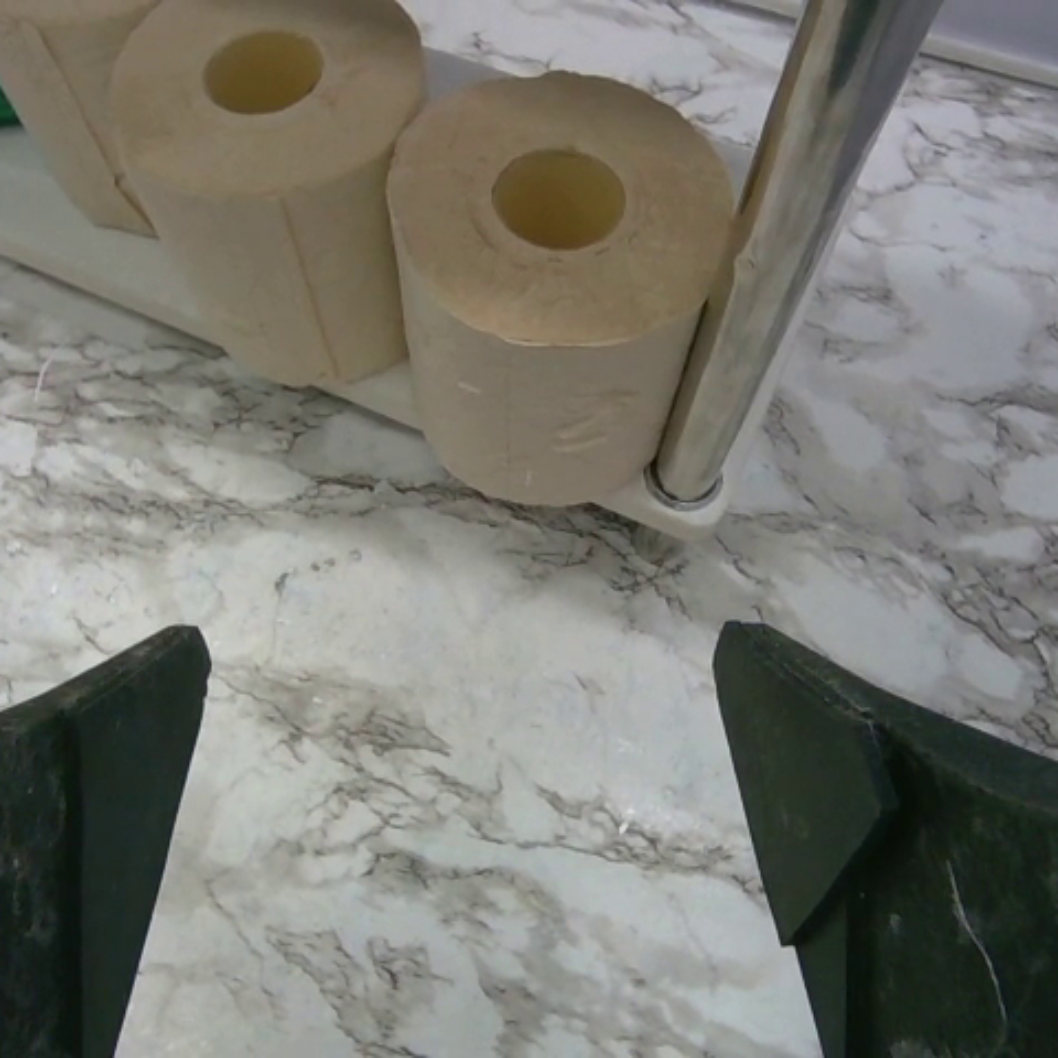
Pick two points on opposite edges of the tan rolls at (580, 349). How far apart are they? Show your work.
Real size ≈ 14.9 cm
Edges: (543, 75), (601, 499)
Apparent size = √((601 − 543)² + (499 − 75)²) = 428 px
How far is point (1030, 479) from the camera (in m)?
0.418
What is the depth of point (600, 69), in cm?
53.5
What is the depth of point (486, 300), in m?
0.252
